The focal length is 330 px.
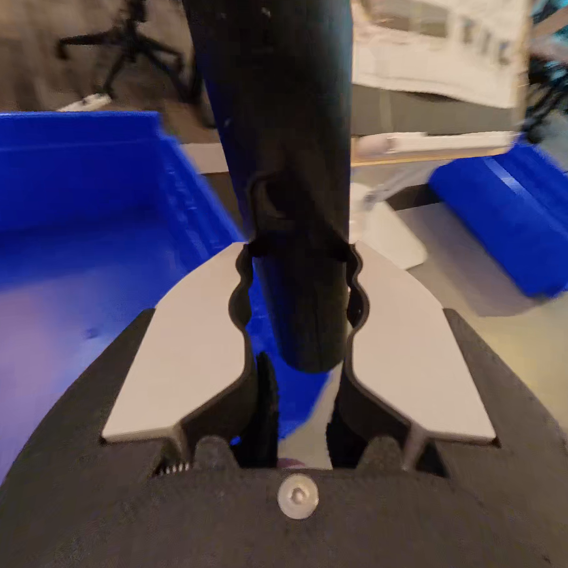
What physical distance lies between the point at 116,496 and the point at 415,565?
1.79 inches

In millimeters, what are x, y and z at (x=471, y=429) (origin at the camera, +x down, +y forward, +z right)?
(27, 61, 36)

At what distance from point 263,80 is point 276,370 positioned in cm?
19.2

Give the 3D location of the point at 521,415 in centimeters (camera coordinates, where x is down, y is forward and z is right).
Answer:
(2.6, 6.3, 4.7)

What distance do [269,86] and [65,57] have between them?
7.634 feet

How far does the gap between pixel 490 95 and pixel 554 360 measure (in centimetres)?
34.5

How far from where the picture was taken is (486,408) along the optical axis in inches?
2.53

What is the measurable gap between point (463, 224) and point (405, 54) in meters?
0.38

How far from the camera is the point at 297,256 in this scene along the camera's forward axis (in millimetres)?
120

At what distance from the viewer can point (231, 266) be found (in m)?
0.11

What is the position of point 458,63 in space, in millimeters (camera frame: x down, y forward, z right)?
(-196, 275, 155)

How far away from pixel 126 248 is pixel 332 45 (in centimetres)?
30.0

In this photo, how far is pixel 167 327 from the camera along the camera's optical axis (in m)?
0.09

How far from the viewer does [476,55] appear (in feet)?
0.96

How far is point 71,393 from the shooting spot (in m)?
0.07

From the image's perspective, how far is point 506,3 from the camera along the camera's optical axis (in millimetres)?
305

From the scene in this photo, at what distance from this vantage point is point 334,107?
3.46 inches

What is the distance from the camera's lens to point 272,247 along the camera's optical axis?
0.12 meters
